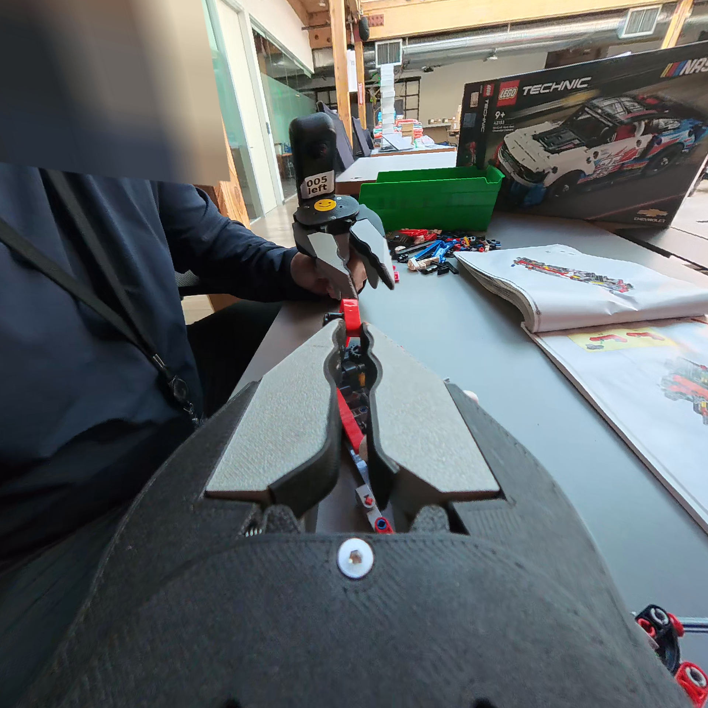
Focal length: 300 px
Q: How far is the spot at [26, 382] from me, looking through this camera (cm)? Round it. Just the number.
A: 21
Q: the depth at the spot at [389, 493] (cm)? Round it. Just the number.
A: 7
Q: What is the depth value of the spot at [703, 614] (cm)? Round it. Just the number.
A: 14
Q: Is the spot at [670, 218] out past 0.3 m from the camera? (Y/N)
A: Y.
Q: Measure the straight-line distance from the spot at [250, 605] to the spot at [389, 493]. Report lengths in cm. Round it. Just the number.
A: 4
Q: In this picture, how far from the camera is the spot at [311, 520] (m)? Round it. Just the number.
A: 0.18
